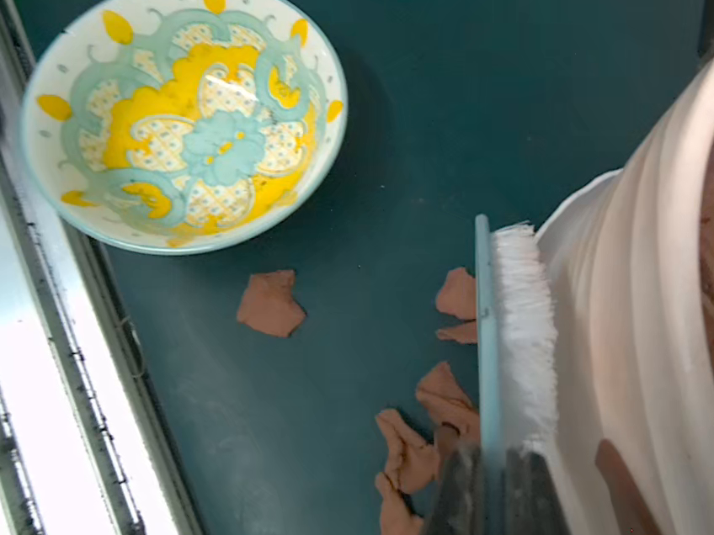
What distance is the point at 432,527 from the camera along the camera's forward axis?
0.08 metres

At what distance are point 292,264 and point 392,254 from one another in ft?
0.16

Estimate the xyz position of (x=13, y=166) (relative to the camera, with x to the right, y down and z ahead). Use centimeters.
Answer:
(-16.3, -5.0, 31.3)

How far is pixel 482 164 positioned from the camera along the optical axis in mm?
307

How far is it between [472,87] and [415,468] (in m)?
0.19

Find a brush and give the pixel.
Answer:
(518,319)

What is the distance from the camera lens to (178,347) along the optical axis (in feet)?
0.96

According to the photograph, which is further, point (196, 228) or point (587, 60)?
point (587, 60)

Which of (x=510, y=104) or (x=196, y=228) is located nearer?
(x=196, y=228)

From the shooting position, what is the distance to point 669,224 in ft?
0.37

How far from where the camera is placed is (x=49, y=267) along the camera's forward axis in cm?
30.3

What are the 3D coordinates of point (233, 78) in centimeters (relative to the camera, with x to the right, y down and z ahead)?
(-6.3, -9.5, 31.1)

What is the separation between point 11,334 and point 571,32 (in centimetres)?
32.7

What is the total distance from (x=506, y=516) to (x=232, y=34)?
0.887ft

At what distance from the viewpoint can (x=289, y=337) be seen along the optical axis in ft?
0.95

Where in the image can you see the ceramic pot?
[629, 230]

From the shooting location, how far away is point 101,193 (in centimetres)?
27.6

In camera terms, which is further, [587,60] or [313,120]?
[587,60]

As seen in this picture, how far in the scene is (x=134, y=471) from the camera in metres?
0.28
